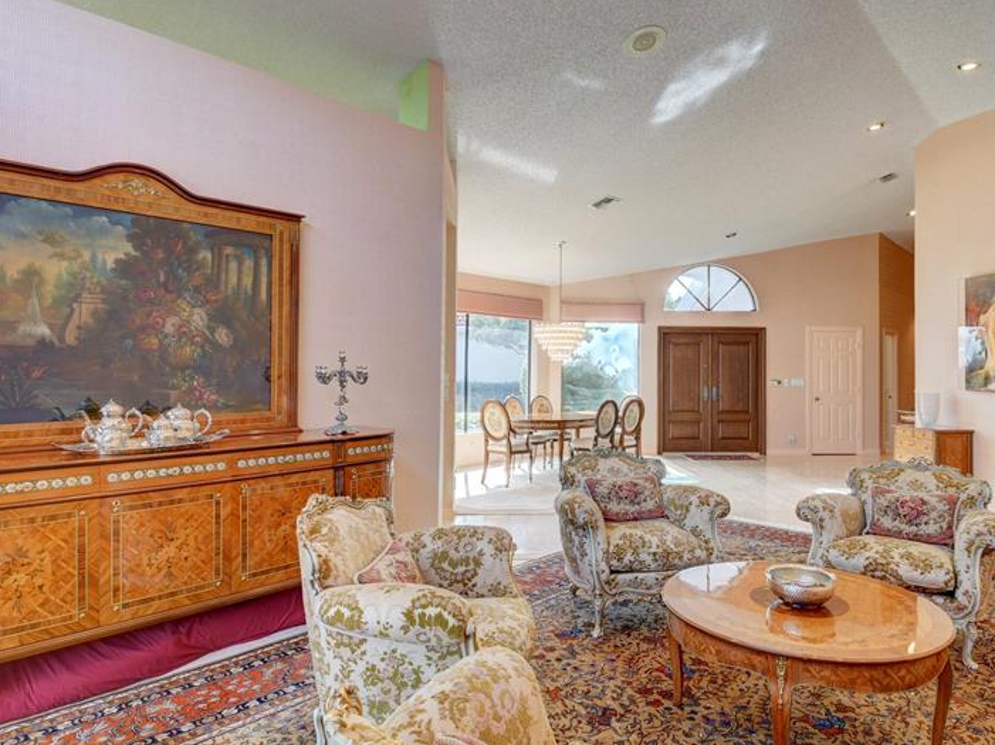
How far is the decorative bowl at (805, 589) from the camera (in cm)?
238.4
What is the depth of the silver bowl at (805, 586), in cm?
238.4
